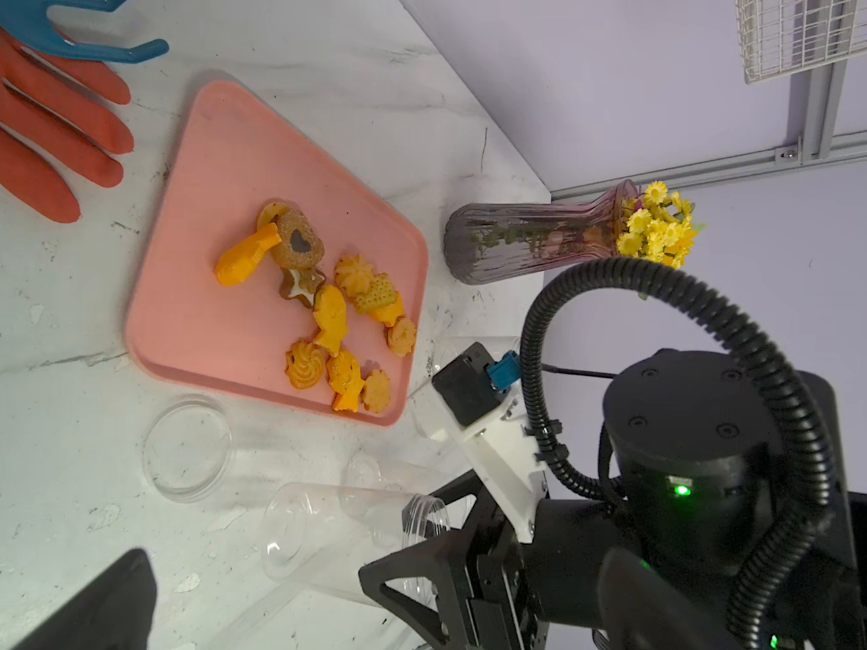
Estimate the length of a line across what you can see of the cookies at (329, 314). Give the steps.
True span ≈ 5.8 cm
Edges: (329, 285), (331, 351)
Apparent span = √((331 - 329)² + (351 - 285)²) = 66 px
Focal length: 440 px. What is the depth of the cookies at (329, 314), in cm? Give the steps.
Distance from the camera = focal length · true span / apparent span = 440 · 5.8 / 66 = 38.7 cm
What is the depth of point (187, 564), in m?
0.331
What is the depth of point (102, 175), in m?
0.270
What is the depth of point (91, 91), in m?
0.278
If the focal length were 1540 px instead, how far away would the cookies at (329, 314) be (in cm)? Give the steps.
Distance from the camera = focal length · true span / apparent span = 1540 · 5.8 / 66 = 135.3 cm
